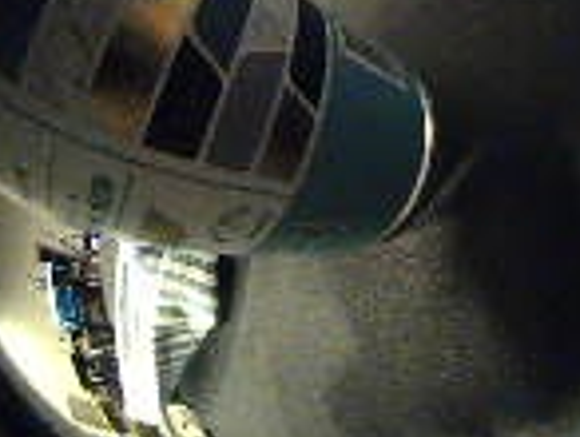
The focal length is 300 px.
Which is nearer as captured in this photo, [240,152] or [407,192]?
[240,152]

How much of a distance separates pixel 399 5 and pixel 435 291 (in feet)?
0.335

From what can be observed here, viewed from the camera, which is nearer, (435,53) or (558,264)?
(558,264)

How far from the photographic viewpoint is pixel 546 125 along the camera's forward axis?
5.3 centimetres

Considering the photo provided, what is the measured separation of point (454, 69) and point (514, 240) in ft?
0.175

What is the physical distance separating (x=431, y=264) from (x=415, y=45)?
0.235ft

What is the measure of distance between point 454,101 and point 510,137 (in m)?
0.021

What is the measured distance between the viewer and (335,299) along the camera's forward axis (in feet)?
0.375

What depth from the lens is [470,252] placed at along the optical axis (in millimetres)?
73

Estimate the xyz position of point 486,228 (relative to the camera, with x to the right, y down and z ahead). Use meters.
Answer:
(0.047, 0.006, 0.069)

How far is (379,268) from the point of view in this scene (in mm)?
98

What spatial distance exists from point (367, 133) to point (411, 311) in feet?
0.183

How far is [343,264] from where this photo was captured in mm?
111

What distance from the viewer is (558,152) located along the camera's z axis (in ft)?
0.170

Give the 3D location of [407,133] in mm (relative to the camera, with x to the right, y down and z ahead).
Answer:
(30, -21, 74)

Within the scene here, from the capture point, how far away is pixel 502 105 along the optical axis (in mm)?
62

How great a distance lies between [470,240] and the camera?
7.3 cm

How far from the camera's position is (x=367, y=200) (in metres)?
0.074

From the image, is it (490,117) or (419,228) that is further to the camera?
(419,228)

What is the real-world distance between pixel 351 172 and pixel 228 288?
0.126 meters

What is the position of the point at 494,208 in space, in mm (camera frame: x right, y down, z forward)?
(49, 2, 67)
